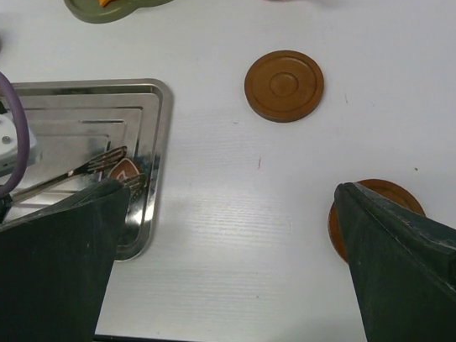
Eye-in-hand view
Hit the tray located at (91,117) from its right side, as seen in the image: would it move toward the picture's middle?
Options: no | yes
no
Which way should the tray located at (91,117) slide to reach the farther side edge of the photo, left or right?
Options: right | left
right
